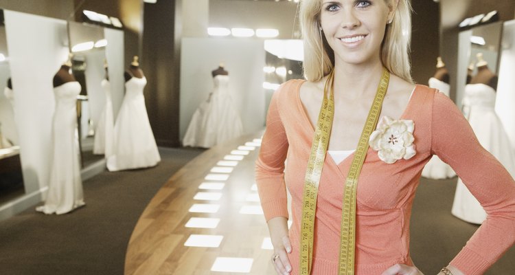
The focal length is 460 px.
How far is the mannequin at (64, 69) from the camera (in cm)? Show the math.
Opposite edges: (71, 54), (53, 87)
Actual size ~ 25.0 cm
Apparent size = sqrt((71 - 53)**2 + (87 - 54)**2) = 38 px
Depth = focal length * actual size / apparent size = 460 * 25.0 / 38 = 302.6 cm
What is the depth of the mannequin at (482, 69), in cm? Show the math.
Opposite edges: (481, 53), (474, 84)
Actual size ~ 21.2 cm
Apparent size = sqrt((481 - 474)**2 + (84 - 53)**2) = 32 px
Depth = focal length * actual size / apparent size = 460 * 21.2 / 32 = 304.8 cm
